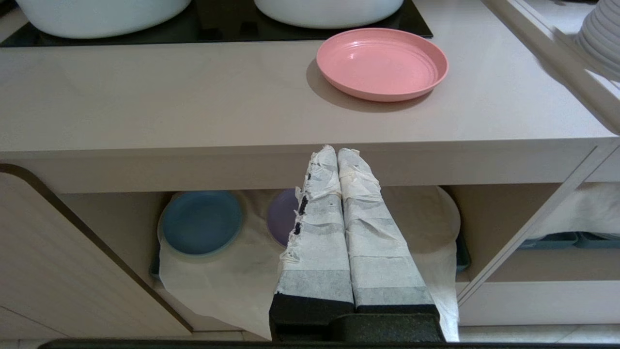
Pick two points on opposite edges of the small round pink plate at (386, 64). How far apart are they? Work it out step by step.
True span ~ 20.2 cm
Edge pixels: (317, 64), (448, 64)
Apparent span = 448 - 317 = 131 px
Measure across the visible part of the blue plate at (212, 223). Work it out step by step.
True span ~ 20.0 cm
Edge pixels: (161, 223), (241, 223)
Apparent span = 241 - 161 = 80 px
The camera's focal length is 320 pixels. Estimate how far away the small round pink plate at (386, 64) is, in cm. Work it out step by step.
Depth = focal length * true span / apparent span = 320 * 20.2 / 131 = 49.3 cm
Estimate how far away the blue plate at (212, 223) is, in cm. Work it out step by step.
Depth = focal length * true span / apparent span = 320 * 20.0 / 80 = 80.0 cm
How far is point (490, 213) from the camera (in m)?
0.709
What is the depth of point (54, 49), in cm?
57.1
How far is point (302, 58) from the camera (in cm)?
53.9
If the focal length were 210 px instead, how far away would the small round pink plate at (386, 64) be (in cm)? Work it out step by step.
Depth = focal length * true span / apparent span = 210 * 20.2 / 131 = 32.4 cm
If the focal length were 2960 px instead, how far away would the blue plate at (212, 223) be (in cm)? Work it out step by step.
Depth = focal length * true span / apparent span = 2960 * 20.0 / 80 = 740.0 cm
